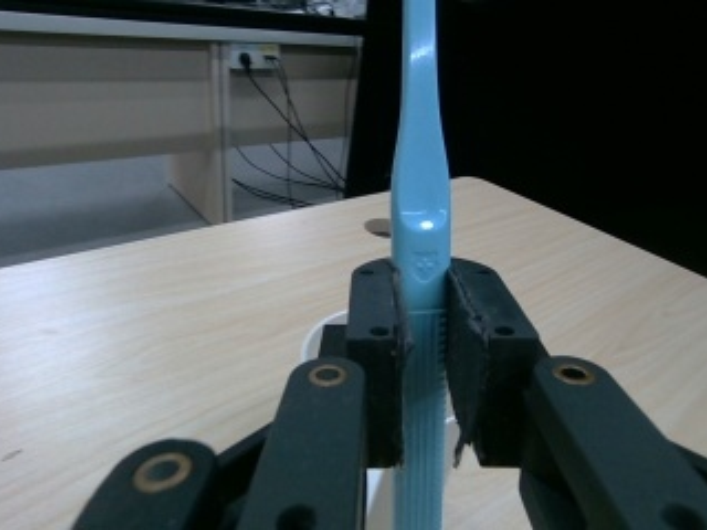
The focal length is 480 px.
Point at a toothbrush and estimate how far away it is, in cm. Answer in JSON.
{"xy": [418, 168], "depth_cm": 9.6}
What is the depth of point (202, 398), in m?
0.296
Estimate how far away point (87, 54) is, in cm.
129.1
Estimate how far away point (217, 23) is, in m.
1.046
